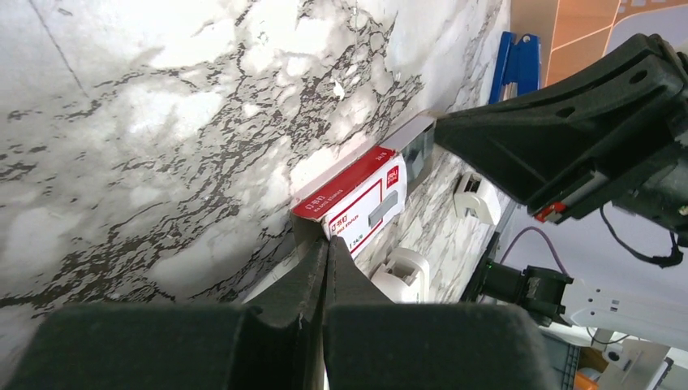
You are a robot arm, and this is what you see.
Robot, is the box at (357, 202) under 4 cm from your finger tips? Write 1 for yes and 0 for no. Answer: 1
